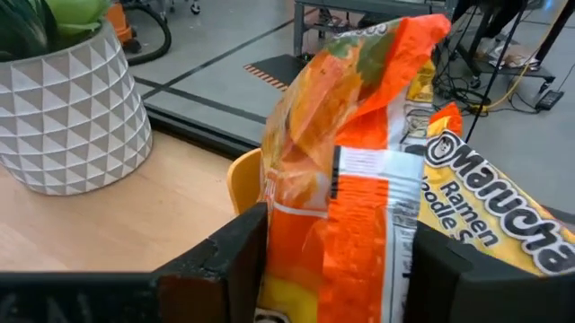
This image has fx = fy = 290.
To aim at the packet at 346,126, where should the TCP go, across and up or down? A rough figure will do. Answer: right 0 centimeters and up 4 centimeters
